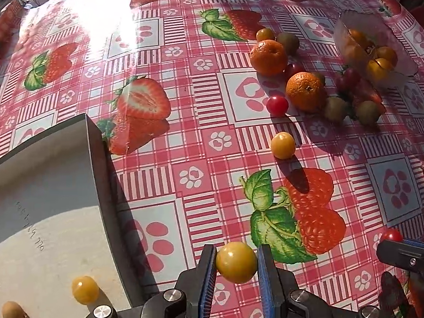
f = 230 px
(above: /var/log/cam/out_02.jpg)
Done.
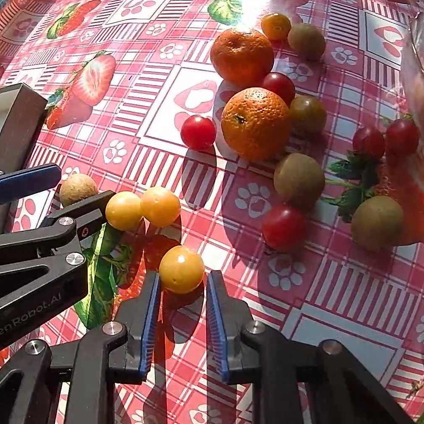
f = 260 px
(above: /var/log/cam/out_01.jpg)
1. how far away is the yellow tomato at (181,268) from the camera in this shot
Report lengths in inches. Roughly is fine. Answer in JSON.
{"estimate_in": 5}
